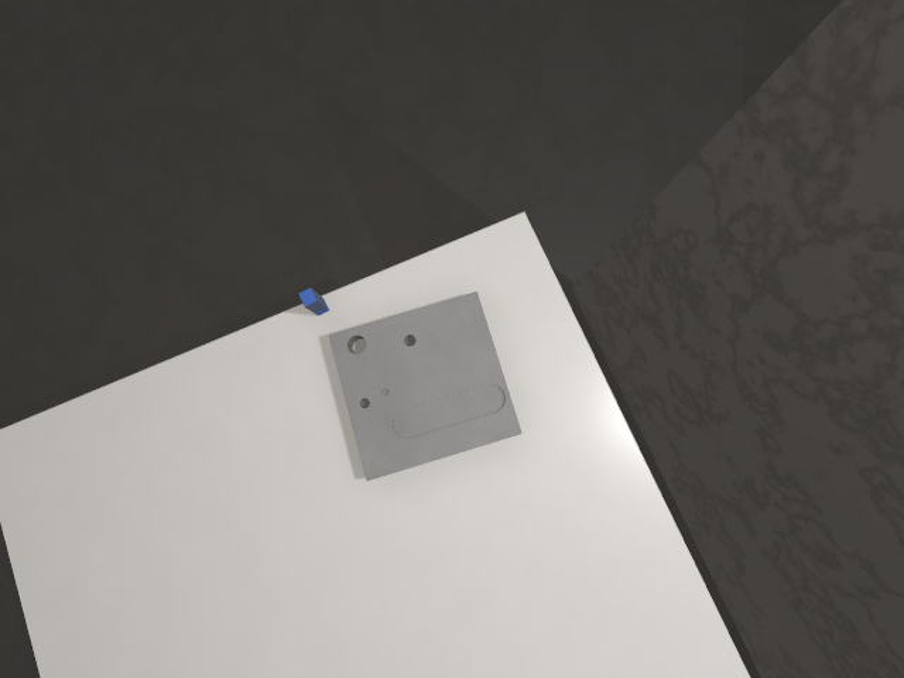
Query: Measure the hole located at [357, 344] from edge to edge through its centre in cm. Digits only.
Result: 2.2
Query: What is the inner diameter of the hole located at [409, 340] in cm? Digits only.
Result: 1.4
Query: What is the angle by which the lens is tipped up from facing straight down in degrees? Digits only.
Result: 9
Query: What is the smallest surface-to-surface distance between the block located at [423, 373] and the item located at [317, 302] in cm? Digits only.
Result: 3.4
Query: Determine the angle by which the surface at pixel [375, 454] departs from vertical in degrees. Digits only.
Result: 90
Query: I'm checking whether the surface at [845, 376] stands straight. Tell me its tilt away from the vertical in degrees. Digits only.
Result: 0
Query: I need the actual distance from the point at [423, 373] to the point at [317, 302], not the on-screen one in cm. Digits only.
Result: 14.6
